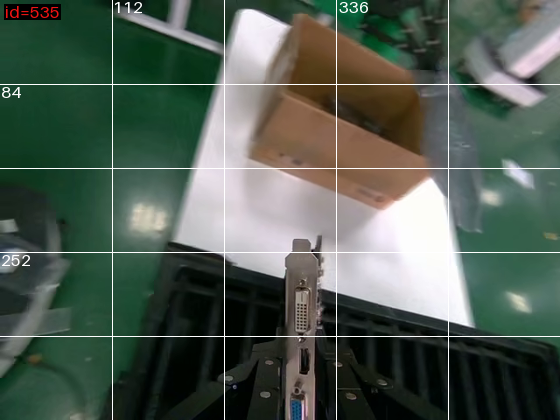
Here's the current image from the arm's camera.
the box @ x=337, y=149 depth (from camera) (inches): 23.1
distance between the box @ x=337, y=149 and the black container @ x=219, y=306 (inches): 13.6
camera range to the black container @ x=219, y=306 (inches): 14.3
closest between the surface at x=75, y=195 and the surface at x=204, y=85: surface at x=75, y=195
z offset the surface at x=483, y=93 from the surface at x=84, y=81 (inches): 61.7
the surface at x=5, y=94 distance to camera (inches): 48.3
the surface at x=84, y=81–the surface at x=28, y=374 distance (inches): 43.0
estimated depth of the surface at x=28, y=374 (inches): 35.6
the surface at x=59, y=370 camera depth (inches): 36.8
